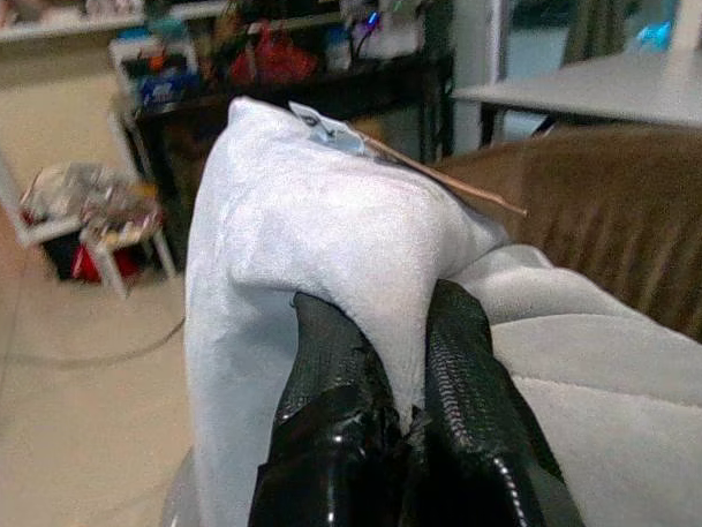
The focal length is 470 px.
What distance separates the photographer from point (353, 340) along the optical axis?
0.218ft

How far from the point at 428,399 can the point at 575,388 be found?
0.128 feet

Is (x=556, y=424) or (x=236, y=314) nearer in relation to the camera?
(x=556, y=424)

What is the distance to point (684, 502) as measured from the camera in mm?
70

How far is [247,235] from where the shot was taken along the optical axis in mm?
103

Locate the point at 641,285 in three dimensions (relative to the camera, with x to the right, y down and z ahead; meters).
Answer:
(0.370, 0.028, 0.597)

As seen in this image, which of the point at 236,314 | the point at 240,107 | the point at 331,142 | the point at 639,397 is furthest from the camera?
the point at 240,107

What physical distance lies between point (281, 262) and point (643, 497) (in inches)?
2.73

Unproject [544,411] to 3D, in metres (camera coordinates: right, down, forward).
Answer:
(0.034, 0.026, 0.083)

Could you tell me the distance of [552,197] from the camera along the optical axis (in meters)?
0.68

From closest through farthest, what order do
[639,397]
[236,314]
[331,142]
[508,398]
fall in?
[508,398]
[639,397]
[236,314]
[331,142]

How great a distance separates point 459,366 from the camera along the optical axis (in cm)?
6.4

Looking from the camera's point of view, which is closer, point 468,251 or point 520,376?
point 520,376

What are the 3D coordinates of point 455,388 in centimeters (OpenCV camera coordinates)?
(1.4, 1.6, 6.1)

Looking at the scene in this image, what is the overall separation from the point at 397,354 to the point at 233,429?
64 mm

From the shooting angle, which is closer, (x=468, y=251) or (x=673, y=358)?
(x=673, y=358)

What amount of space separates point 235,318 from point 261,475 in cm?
5.0

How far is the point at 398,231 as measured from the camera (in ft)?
0.26

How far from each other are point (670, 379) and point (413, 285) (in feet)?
0.17

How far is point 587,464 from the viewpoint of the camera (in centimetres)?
7.6

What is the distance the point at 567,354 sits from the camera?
0.09 m

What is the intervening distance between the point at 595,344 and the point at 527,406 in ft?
0.14

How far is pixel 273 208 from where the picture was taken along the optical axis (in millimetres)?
104
